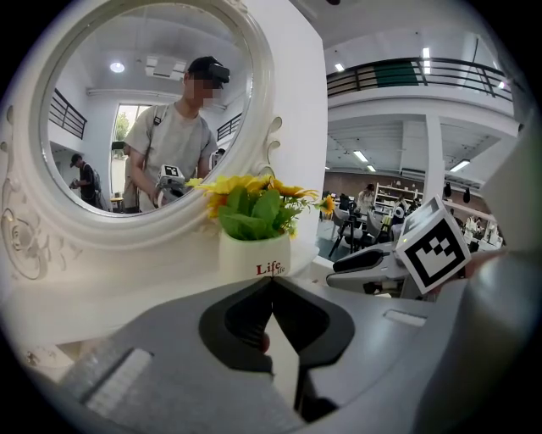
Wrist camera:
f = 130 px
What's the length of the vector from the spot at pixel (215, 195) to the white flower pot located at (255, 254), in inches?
About 4.4 in apart.
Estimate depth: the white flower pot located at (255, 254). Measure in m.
0.164 m, roughly.
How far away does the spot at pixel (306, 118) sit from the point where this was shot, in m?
Depth: 0.377 m.
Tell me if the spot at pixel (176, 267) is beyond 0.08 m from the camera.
yes
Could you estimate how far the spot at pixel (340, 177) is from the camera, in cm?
Somewhere near 458.6 cm.
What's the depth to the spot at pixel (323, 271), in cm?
I'd estimate 29.4 cm.
